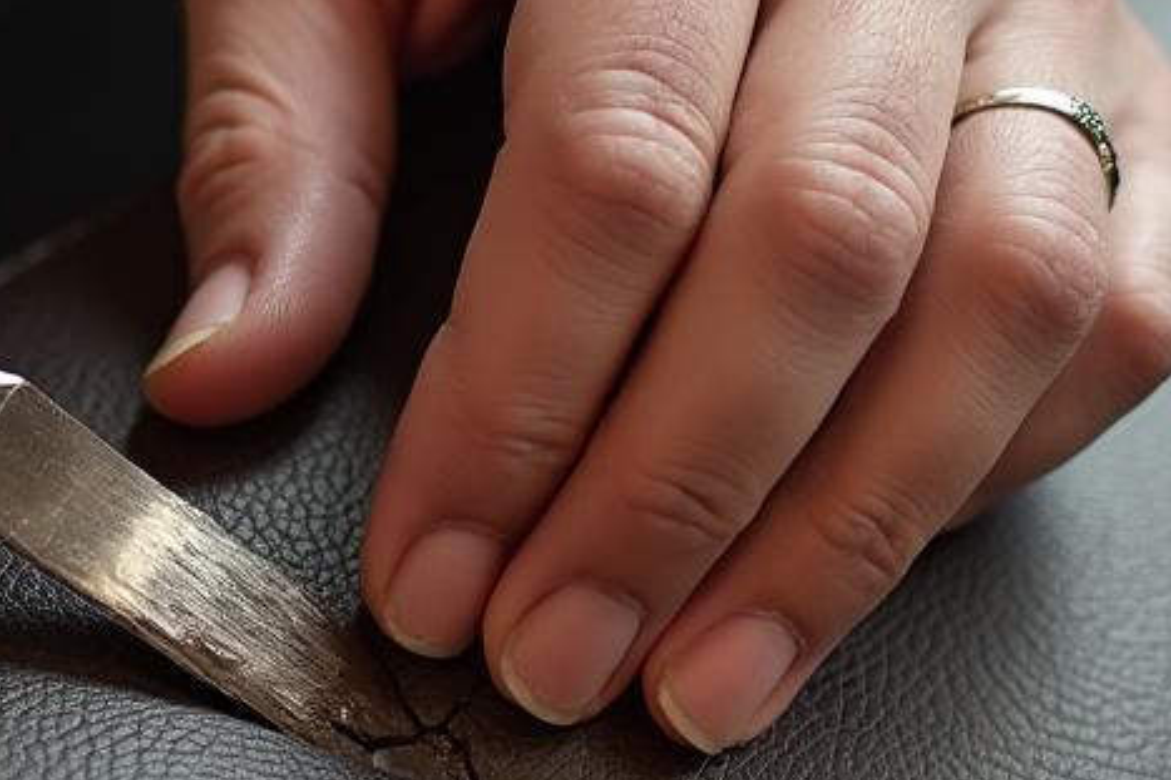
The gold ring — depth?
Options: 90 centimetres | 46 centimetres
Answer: 46 centimetres
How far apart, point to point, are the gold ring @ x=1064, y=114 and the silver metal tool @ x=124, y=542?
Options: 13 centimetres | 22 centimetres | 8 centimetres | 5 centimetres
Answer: 13 centimetres
